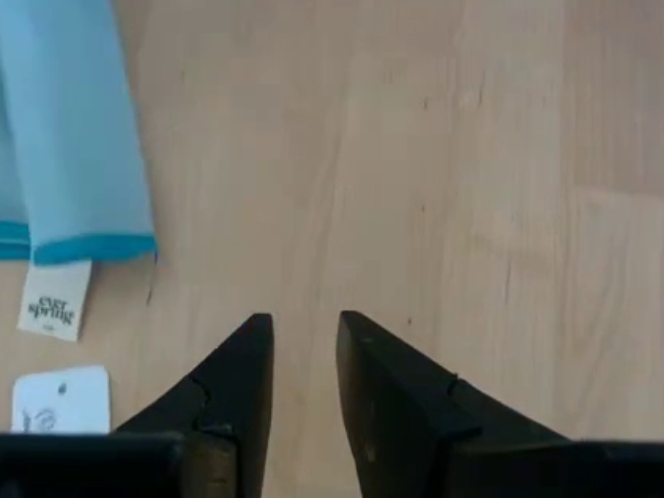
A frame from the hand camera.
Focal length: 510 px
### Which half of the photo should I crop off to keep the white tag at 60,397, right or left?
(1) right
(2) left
1

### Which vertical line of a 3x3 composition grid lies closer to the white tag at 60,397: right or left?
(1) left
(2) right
1

